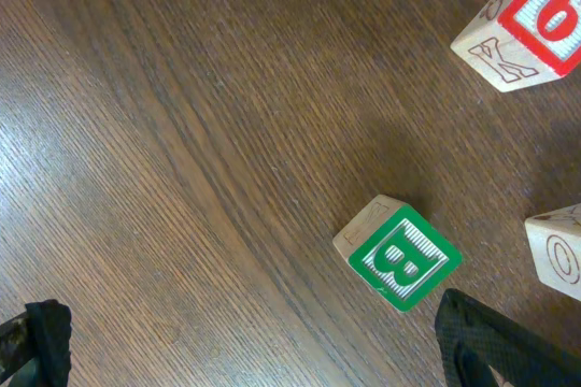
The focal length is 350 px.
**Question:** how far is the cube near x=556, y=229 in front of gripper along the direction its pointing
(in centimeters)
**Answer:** 4cm

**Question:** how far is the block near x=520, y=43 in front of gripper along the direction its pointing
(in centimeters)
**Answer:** 6cm

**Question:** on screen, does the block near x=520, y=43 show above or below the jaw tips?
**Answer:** Above

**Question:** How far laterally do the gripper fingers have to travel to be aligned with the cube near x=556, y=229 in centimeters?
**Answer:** Right: 12cm

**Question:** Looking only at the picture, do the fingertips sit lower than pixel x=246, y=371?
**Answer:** No

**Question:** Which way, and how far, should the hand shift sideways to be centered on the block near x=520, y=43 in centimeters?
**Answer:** Right: 9cm

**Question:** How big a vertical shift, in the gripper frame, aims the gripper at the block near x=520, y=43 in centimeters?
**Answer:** Up: 7cm

